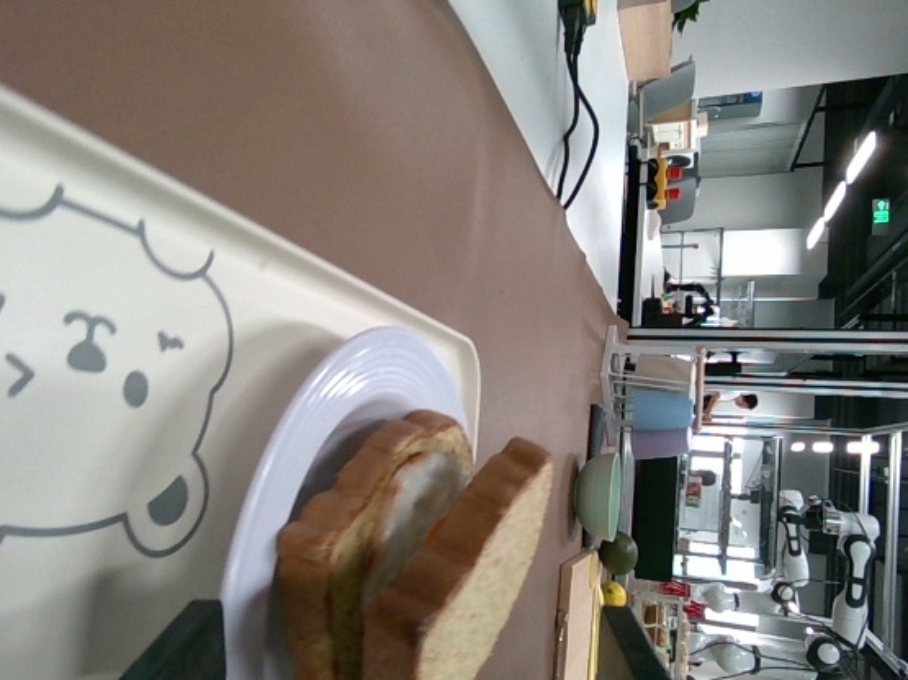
Question: With 0.23 m more along my pointing direction, would I still be short of the plate located at [385, 375]? Yes or no?
Answer: No

Question: Lateral offset direction of the plate located at [385, 375] relative to the TCP: left or right?
Answer: Going by the photo, left.

